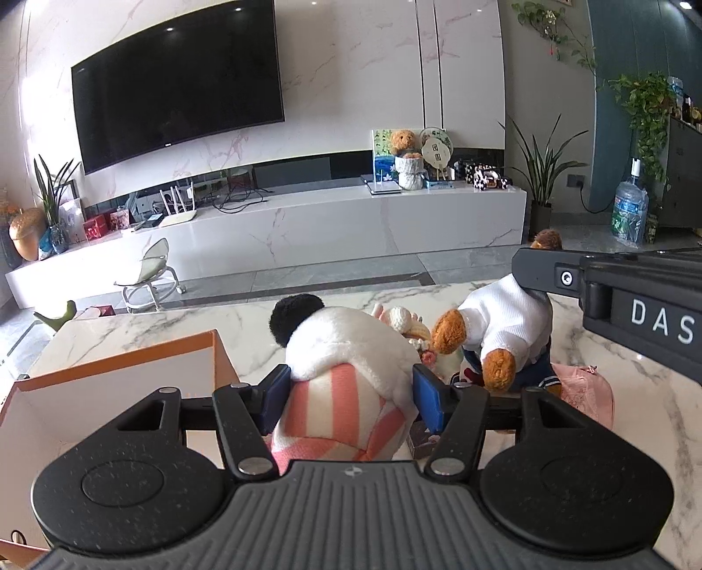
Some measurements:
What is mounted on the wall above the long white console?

A large television

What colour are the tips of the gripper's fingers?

Blue

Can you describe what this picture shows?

A black gripper is around a plush toy at a marble-patterned table with other soft toys and an open box, in a living room with a wall-mounted television and potted plants.

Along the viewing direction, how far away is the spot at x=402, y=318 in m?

0.34 m.

